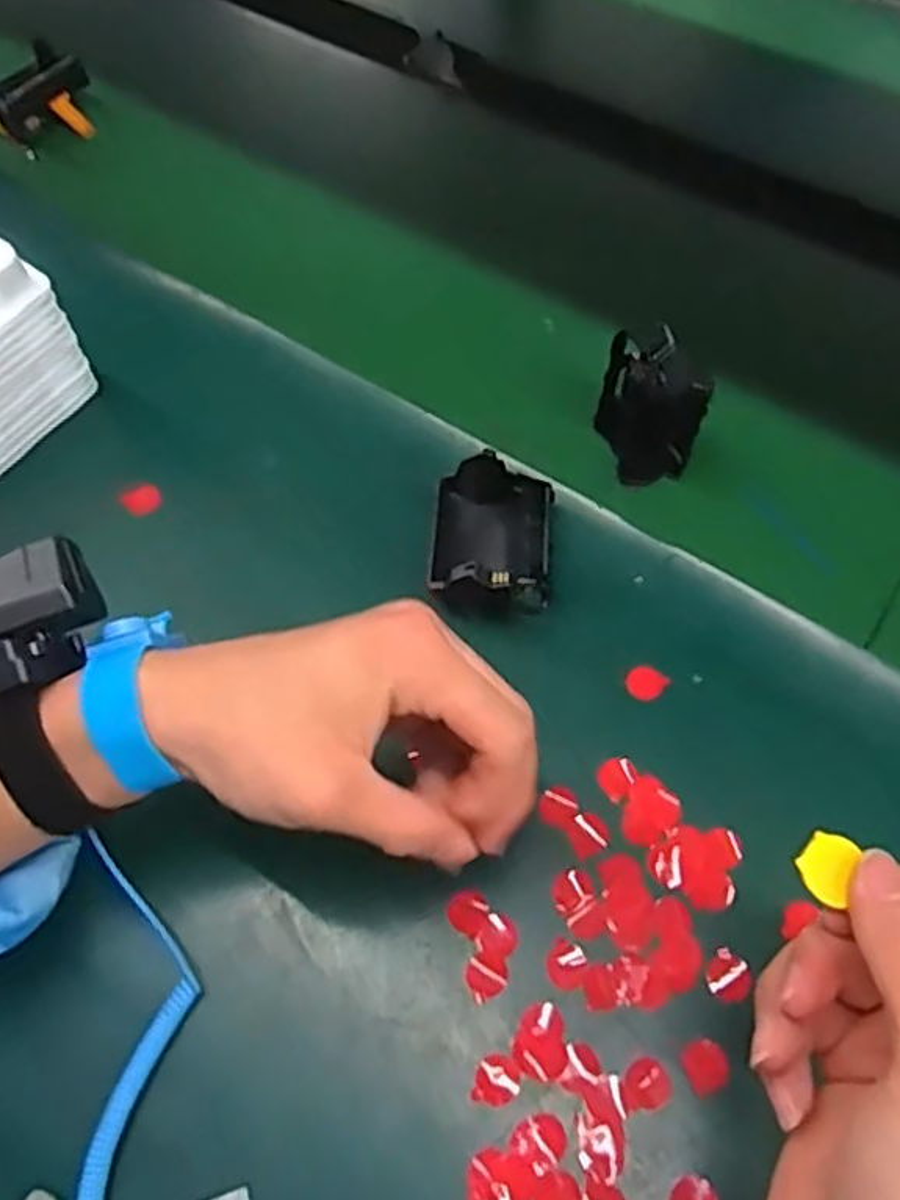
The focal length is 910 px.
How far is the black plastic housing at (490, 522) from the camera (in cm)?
42.7
